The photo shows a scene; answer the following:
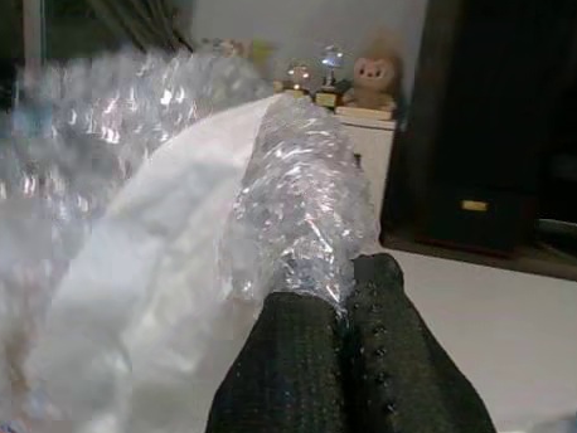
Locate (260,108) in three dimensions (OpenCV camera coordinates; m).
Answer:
(-0.007, -0.028, 0.134)

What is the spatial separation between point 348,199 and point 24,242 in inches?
3.33

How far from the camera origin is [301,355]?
0.066 metres

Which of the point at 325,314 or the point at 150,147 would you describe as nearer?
the point at 325,314

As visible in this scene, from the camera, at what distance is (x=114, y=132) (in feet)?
0.450

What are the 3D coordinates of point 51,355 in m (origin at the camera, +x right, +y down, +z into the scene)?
(-0.060, 0.035, 0.129)

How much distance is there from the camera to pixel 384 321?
7.3 cm

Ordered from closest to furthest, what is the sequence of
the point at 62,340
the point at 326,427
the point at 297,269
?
the point at 326,427, the point at 297,269, the point at 62,340

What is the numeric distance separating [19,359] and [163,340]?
43 mm

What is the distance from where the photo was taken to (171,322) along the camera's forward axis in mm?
117

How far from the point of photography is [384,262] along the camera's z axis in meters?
0.095

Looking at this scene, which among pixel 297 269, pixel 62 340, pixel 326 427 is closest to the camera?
pixel 326 427

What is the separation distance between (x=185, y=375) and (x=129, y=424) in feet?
0.073

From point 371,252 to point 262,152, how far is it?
36mm

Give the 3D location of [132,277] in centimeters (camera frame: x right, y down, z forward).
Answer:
(-3.8, 1.5, 12.4)

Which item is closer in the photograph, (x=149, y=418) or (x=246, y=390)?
(x=246, y=390)

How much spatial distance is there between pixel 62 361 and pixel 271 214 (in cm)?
6.8

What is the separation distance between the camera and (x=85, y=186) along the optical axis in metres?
0.134

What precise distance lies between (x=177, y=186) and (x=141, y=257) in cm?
1.9

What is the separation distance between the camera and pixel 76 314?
12.6cm

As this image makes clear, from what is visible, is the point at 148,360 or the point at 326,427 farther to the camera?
the point at 148,360

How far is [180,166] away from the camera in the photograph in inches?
4.82

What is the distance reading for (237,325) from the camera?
10.6 cm
